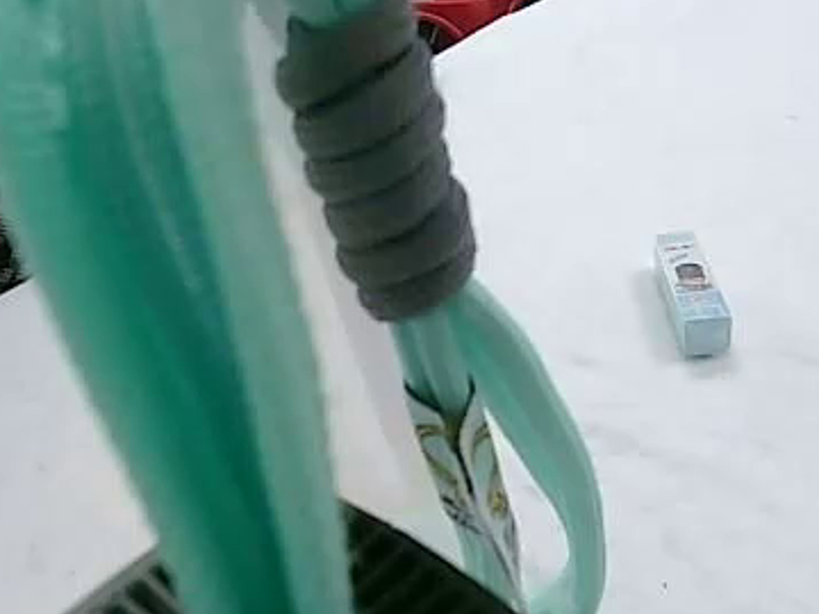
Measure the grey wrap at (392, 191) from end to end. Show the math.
Actual span: about 3.5 cm
Edges: (338, 27), (431, 305)
Span in the image = sqrt((431 - 338)^2 + (305 - 27)^2) = 293 px
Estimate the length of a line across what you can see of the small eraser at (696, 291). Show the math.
Actual span: about 1.6 cm
Edges: (664, 302), (716, 285)
Span in the image = sqrt((716 - 664)^2 + (302 - 285)^2) = 55 px
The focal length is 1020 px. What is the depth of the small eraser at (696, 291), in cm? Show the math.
Distance from the camera = focal length * actual span / span in the image = 1020 * 1.6 / 55 = 29.7 cm
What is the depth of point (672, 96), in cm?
43.5
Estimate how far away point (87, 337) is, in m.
0.088
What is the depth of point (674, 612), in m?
0.248
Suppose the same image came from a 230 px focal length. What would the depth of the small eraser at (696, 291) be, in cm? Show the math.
Distance from the camera = focal length * actual span / span in the image = 230 * 1.6 / 55 = 6.7 cm
